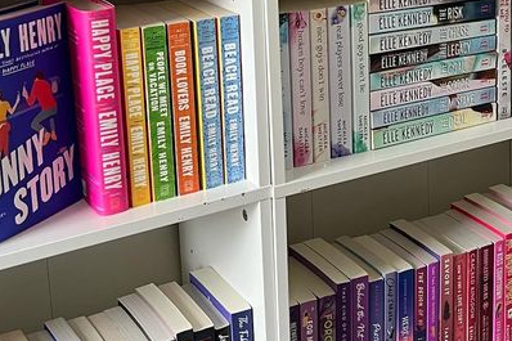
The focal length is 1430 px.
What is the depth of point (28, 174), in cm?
139.1
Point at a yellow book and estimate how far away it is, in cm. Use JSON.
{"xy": [134, 102], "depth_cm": 143.6}
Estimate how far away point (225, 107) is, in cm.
148.7
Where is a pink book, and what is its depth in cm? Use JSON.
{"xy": [98, 101], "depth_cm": 141.5}
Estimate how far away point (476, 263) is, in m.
1.736
